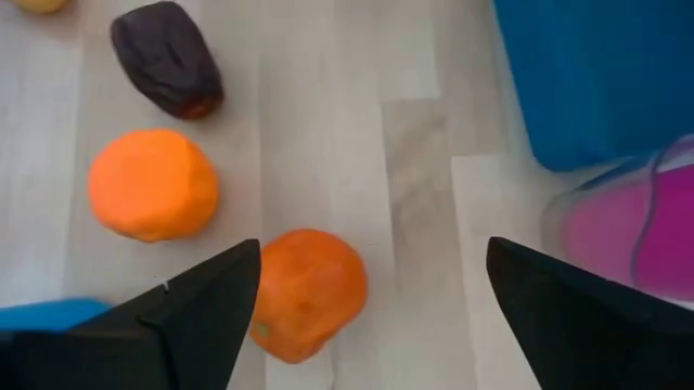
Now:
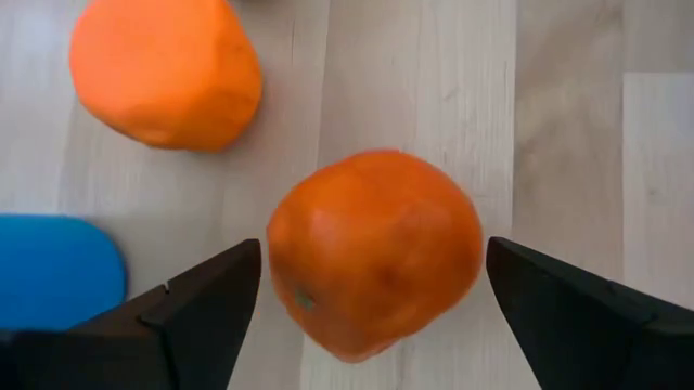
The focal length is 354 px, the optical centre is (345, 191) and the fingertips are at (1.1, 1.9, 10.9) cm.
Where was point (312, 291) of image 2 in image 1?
[268, 319]
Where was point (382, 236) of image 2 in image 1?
[301, 285]
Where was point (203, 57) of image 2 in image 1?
[180, 184]
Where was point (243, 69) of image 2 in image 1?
[205, 184]
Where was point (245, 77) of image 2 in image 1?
[207, 188]
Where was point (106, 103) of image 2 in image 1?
[118, 219]
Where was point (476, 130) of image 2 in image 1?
[365, 202]
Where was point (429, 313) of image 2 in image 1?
[337, 324]
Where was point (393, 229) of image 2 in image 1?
[307, 280]
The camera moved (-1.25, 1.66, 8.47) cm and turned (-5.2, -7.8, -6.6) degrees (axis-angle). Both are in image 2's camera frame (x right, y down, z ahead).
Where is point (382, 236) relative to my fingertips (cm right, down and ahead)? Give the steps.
Match in image 1: (301, 285)
Lens distortion: small
Without the rotation = (301, 285) rotated by (5.2, 7.8, 6.6) degrees = (341, 248)
Shift in x = 341 − 382 = -41 px
Pixels from centre = 341 − 345 = -4 px
Depth = (focal length × move right − pixels from centre × move ahead) / shift = (354 × (-1.25) − (-4) × 8.47) / (-41) = (-442.5 − (-33.88)) / (-41) = -408.62 / (-41) = 10.0 cm
Right of the camera = (x − centre x) × depth / focal length = (382 − 345) × 10.0 / 354 = 1.0 cm
Down from the camera = (y − centre y) × depth / focal length = (236 − 191) × 10.0 / 354 = 1.3 cm
Offset = (right, down, depth) − fingertips = (1.0, 1.3, 10.0) − (1.1, 1.9, 10.9) = (-0.1, -0.6, -0.9) cm
Between the fingers? yes
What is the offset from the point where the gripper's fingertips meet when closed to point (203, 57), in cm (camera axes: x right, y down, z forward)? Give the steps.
Match in image 1: (180, 184)
Lens distortion: small
Without the rotation = (180, 184) rotated by (5.2, 7.8, 6.6) degrees = (238, 137)
Shift in y = 137 − 57 = 80 px
Pixels from centre = 137 − 191 = -54 px
Depth = (focal length × move down − pixels from centre × move ahead) / shift = (354 × 1.66 − (-54) × 8.47) / 80 = (587.64 − (-457.38)) / 80 = 1045.02 / 80 = 13.1 cm
Right of the camera = (x − centre x) × depth / focal length = (203 − 345) × 13.1 / 354 = -5.3 cm
Down from the camera = (y − centre y) × depth / focal length = (57 − 191) × 13.1 / 354 = -5.0 cm
Offset = (right, down, depth) − fingertips = (-5.3, -5.0, 13.1) − (1.1, 1.9, 10.9) = (-6.4, -6.9, 2.2) cm
Between the fingers? no
